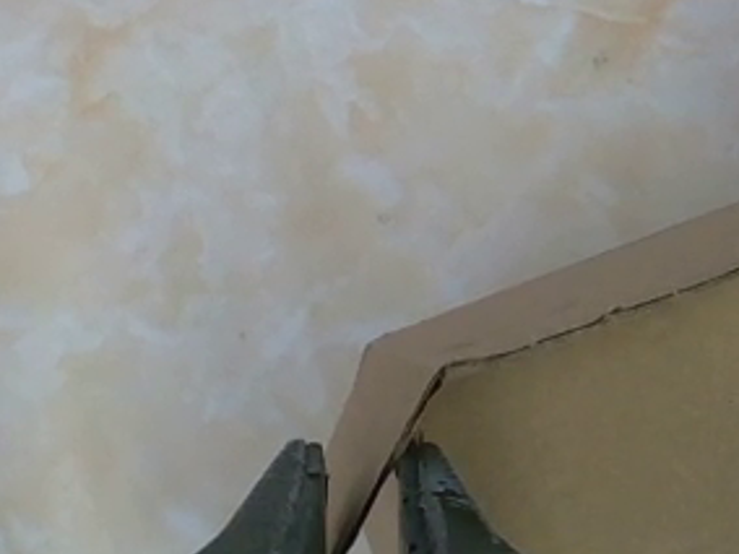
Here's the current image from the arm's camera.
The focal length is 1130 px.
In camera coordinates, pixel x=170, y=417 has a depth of 37cm.
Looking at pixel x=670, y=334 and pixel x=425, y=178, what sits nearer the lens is pixel x=670, y=334.
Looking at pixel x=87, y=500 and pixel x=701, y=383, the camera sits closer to pixel x=701, y=383.
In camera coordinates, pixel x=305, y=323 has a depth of 38cm.
